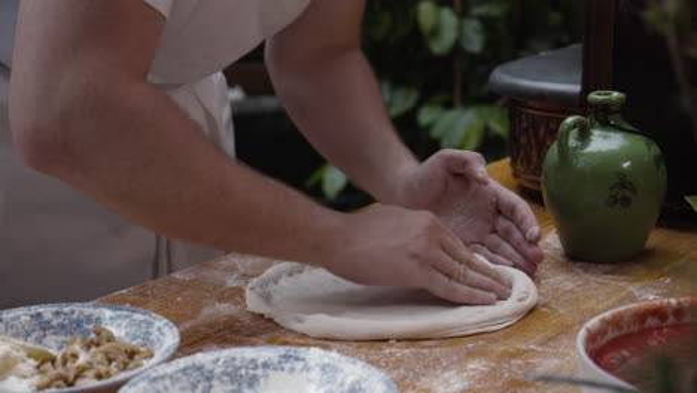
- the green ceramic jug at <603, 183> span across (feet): 0.5
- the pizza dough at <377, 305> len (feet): 0.9
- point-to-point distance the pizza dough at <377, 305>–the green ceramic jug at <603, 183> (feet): 1.0
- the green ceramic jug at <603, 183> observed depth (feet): 4.9
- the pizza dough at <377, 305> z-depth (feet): 4.5
